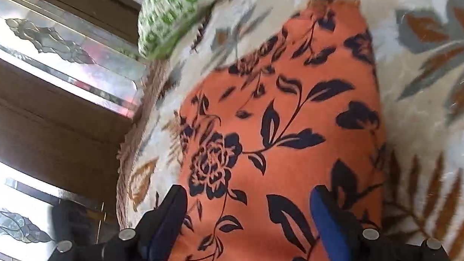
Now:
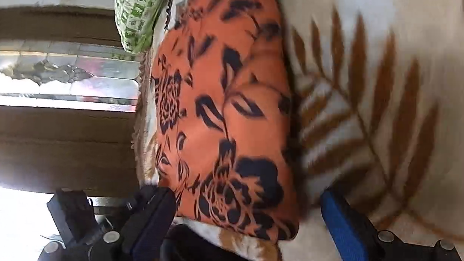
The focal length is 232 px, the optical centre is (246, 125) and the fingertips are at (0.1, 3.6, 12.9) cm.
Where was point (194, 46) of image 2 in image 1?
[279, 127]
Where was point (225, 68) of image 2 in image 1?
[335, 189]
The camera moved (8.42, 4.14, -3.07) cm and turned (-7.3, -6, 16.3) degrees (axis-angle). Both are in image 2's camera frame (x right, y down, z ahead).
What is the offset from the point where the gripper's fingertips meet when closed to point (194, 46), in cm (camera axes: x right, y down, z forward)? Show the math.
Same point in image 1: (279, 127)
Lens distortion: small
Without the rotation = (279, 127) rotated by (7.3, 6, -16.3) degrees = (299, 84)
Shift in x = 299 − 194 = 105 px
Pixels from centre = 299 − 246 = 53 px
Depth = (focal length × move right − pixels from centre × move ahead) / shift = (232 × 8.42 − 53 × (-3.07)) / 105 = (1953.44 − (-162.71)) / 105 = 2116.15 / 105 = 20.2 cm
Right of the camera ≈ -4.7 cm
Down from the camera ≈ -7.3 cm
From the fingertips = (right, down, depth) − fingertips = (-4.7, -7.3, 20.2) − (0.1, 3.6, 12.9) = (-4.8, -10.9, 7.3) cm
Would closing now pinch that exact spot? no
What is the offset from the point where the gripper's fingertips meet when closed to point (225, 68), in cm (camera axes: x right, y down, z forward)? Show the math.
Same point in image 1: (335, 189)
Lens distortion: small
Without the rotation = (335, 189) rotated by (7.3, 6, -16.3) degrees = (373, 129)
Shift in x = 373 − 225 = 148 px
Pixels from centre = 373 − 246 = 127 px
Depth = (focal length × move right − pixels from centre × move ahead) / shift = (232 × 8.42 − 127 × (-3.07)) / 148 = (1953.44 − (-389.89)) / 148 = 2343.33 / 148 = 15.8 cm
Right of the camera = (x − centre x) × depth / focal length = (225 − 246) × 15.8 / 232 = -1.4 cm
Down from the camera = (y − centre y) × depth / focal length = (68 − 125) × 15.8 / 232 = -3.9 cm
From the fingertips = (right, down, depth) − fingertips = (-1.4, -3.9, 15.8) − (0.1, 3.6, 12.9) = (-1.5, -7.5, 2.9) cm
Would closing now pinch that exact spot? no
